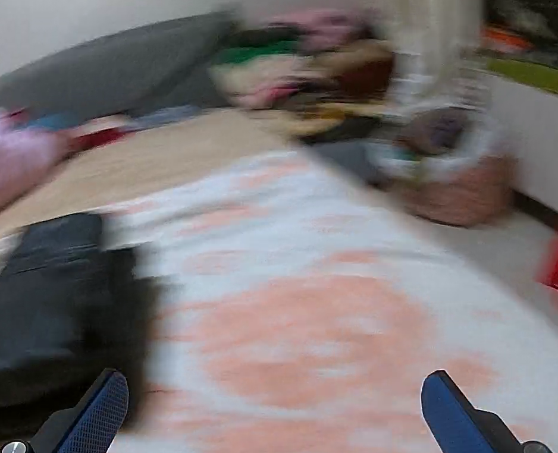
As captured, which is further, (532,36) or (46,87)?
(46,87)

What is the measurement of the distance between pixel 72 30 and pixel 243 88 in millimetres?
1253

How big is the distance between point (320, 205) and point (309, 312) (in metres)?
0.26

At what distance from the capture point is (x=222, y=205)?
633 millimetres

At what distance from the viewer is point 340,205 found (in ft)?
1.86

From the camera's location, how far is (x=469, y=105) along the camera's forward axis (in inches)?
57.59

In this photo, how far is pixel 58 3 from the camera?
1.69 m

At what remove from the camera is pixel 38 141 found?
4.097 feet

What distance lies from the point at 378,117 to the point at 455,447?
1.75 meters

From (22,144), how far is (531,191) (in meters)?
2.14

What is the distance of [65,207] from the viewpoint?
0.86 metres

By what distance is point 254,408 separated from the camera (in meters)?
0.25

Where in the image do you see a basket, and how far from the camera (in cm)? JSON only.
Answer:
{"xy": [463, 185], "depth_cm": 129.0}

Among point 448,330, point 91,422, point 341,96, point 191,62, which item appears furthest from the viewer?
point 191,62

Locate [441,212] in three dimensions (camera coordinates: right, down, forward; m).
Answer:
(0.651, -0.070, 1.367)

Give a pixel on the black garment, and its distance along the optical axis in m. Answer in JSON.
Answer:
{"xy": [46, 322], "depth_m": 0.245}

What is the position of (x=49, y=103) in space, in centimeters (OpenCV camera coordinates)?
(-133.9, -77.3, 177.0)

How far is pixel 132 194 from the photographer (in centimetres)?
83.0

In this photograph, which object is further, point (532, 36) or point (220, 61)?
point (220, 61)
